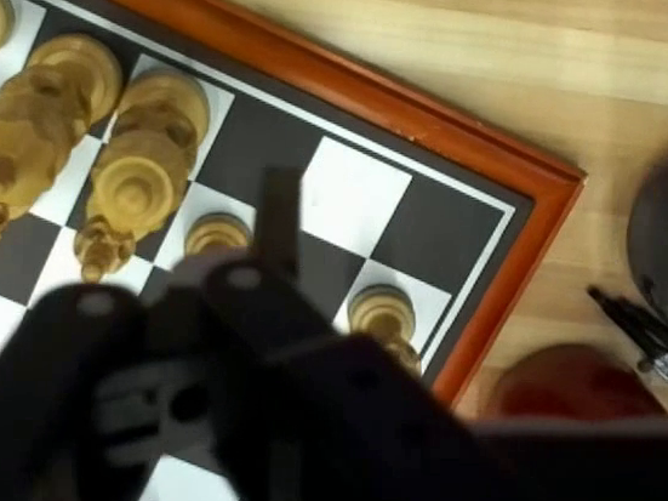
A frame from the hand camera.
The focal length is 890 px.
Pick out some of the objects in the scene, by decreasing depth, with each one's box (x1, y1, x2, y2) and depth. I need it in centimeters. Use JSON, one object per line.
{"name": "red round object", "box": [481, 345, 668, 421], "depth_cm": 38.0}
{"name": "light wooden chess piece", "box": [184, 212, 252, 256], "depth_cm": 36.0}
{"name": "light wooden chess piece", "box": [74, 70, 209, 281], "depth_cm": 25.4}

